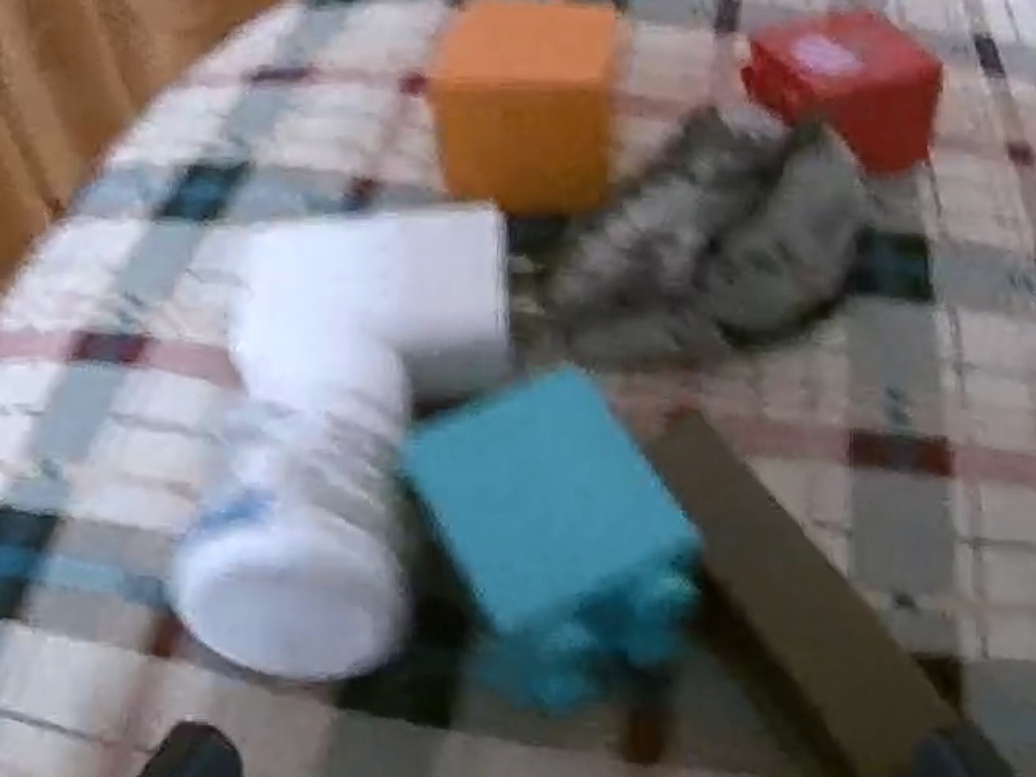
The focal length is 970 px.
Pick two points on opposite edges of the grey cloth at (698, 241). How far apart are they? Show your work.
Physical size ≈ 4.3 cm
Opposite edges: (636, 178), (788, 332)
Size in the image = sqrt((788 - 636)^2 + (332 - 178)^2) = 216 px
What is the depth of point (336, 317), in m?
0.175
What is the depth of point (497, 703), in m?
0.153
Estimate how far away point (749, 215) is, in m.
0.170
